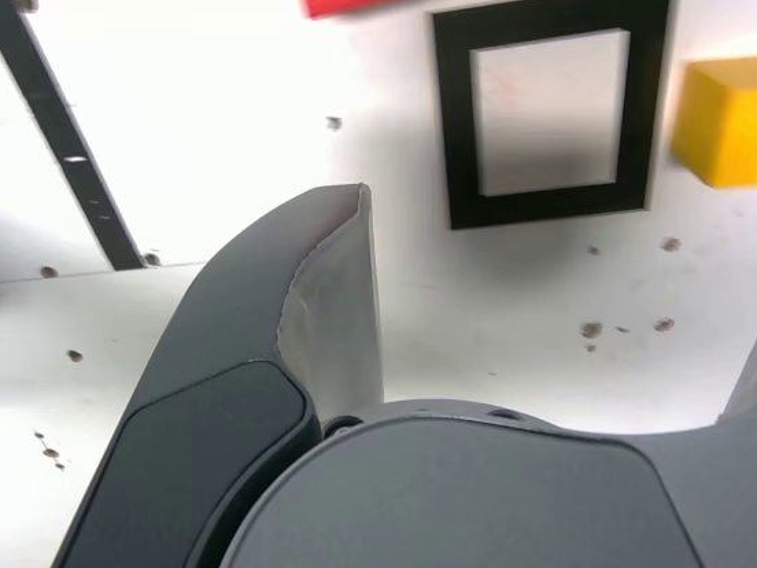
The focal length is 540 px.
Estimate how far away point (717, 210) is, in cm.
26.1
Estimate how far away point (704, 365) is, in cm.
31.7
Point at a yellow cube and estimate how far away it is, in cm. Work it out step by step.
Position in the image: (741, 122)
Opposite edges: (739, 59), (739, 185)
Apparent size = 185 - 59 = 126 px
True size ~ 5.2 cm
Depth = focal length * true size / apparent size = 540 * 5.2 / 126 = 22.3 cm
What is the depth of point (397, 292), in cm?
30.0
